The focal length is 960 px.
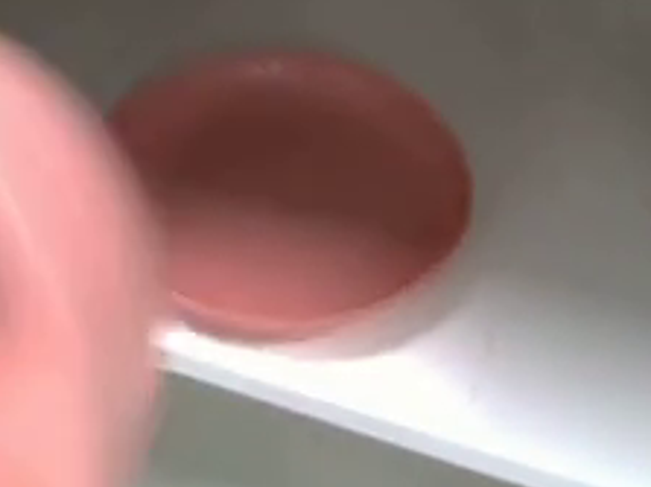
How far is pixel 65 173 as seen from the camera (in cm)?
15.3

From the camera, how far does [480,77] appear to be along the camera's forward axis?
0.45m

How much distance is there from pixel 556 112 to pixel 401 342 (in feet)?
0.46

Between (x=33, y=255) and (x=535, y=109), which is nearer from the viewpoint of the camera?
(x=33, y=255)

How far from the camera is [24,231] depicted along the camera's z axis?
141 millimetres

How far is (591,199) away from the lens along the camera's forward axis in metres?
0.41

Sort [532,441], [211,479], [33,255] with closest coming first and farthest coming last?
[33,255] → [532,441] → [211,479]

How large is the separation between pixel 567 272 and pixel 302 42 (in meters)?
0.17

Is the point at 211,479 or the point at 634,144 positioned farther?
the point at 211,479

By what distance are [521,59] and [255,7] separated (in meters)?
0.13

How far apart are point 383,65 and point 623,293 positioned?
15.0cm

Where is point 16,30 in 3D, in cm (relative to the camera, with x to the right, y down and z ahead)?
(-15.5, -10.6, 46.2)

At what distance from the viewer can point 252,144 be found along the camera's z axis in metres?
0.40

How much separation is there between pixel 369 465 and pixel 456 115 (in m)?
0.27

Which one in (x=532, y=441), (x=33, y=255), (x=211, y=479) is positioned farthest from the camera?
(x=211, y=479)

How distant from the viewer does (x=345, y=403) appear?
0.36 meters

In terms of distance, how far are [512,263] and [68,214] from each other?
0.27m

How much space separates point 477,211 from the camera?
0.41m

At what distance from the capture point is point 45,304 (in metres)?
0.14

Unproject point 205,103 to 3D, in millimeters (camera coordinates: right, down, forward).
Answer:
(-52, -60, 411)

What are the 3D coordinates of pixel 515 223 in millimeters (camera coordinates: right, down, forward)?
(78, -8, 403)

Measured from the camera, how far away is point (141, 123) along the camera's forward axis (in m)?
0.41
